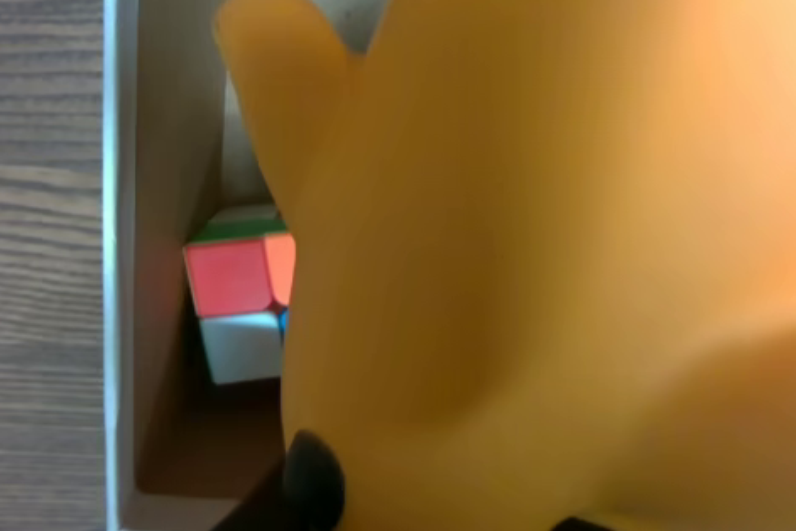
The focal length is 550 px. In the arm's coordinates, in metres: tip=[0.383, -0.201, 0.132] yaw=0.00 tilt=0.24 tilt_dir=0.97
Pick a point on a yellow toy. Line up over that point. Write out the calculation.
Yellow toy: pixel (626, 146)
Going straight down, the gripper lands at: (374, 239)
Gap right in the image ≈ 0.021 m
Gap up in the image ≈ 0.052 m
Image right, in the arm's axes = (cos(yaw), sin(yaw)) = (cos(0.00), sin(0.00)) = (1.000, 0.000)
Image up, in the arm's axes = (-sin(yaw), cos(yaw)) = (0.000, 1.000)
Move = gap right × image right + gap up × image up = 0.021 × (1.000, 0.000) + 0.052 × (0.000, 1.000) = (0.021, 0.052) m
Target = tip + move = (0.383, -0.201) + (0.021, 0.052) = (0.404, -0.149) m
Distance to move = √(0.021² + 0.052²) = 0.056 m
Lined up before moving (within 0.02 m)? 0.056 ≥ 0.02, so no
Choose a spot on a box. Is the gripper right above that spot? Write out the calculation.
Box: pixel (193, 433)
Going straight down, the gripper lands at: (374, 239)
Gap right in the image ≈ -0.061 m
Gap up in the image ≈ -0.047 m
Image right, in the arm's axes = (cos(yaw), sin(yaw)) = (cos(0.00), sin(0.00)) = (1.000, 0.000)
Image up, in the arm's axes = (-sin(yaw), cos(yaw)) = (0.000, 1.000)
Move = gap right × image right + gap up × image up = -0.061 × (1.000, 0.000) + (-0.047) × (0.000, 1.000) = (-0.061, -0.047) m
Target = tip + move = (0.383, -0.201) + (-0.061, -0.047) = (0.322, -0.248) m
Distance to move = √((-0.061)² + (-0.047)²) = 0.077 m
Lined up (within 0.02 m)? 0.077 ≥ 0.02, so no
